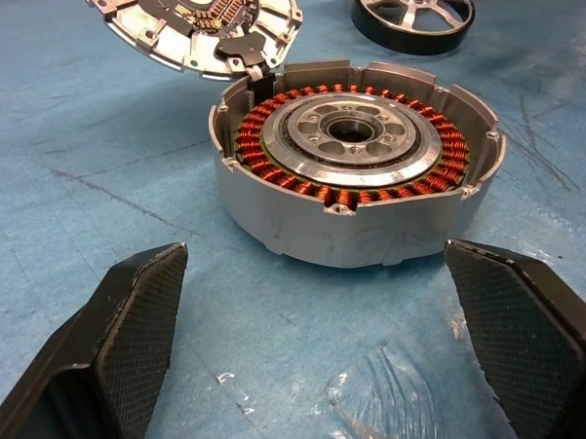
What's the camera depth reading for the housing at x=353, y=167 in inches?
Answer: 4.7
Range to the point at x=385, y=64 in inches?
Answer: 6.2
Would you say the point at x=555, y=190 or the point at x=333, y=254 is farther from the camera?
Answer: point at x=555, y=190
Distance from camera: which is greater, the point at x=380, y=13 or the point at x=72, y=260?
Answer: point at x=380, y=13
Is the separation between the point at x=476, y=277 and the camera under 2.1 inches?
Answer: no
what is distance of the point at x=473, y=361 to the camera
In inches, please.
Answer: 4.0
